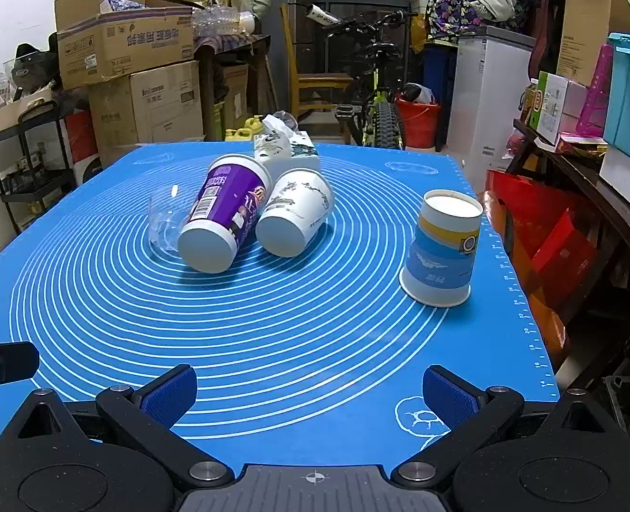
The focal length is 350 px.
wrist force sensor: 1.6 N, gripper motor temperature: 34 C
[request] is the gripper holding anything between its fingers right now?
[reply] no, there's nothing between the fingers.
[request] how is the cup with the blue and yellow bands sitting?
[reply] upright on the mat
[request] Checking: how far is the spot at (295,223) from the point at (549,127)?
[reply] approx. 36.7 inches
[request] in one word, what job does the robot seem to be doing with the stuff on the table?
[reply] sorting
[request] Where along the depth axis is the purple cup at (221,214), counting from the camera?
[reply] approx. 12.1 inches
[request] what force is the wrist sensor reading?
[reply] the wrist force sensor reads 1.6 N.
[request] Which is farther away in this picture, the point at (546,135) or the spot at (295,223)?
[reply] the point at (546,135)
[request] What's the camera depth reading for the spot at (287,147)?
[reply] approx. 18.1 inches
